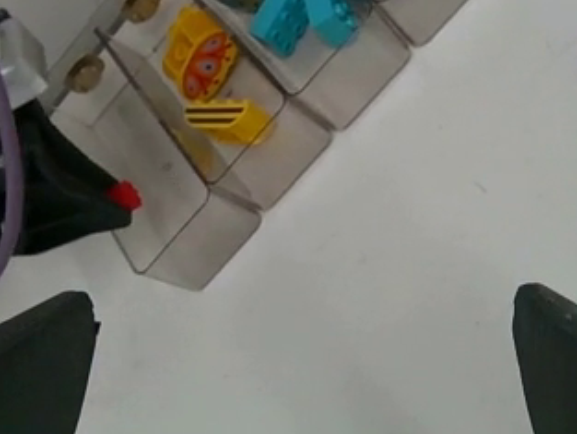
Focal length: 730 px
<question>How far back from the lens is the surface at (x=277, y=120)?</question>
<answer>53.4 cm.</answer>
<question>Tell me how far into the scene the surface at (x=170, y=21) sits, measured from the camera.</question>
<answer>64.0 cm.</answer>
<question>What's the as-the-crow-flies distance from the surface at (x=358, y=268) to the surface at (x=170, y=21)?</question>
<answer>30.5 cm.</answer>
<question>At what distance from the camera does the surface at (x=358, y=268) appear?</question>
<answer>46.8 cm.</answer>
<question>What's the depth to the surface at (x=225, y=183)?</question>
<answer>49.0 cm.</answer>
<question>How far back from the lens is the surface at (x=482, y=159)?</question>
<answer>44.2 cm.</answer>
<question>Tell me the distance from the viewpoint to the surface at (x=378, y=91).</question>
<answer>49.7 cm.</answer>
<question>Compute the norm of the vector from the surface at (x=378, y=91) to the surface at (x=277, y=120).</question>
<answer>8.1 cm.</answer>
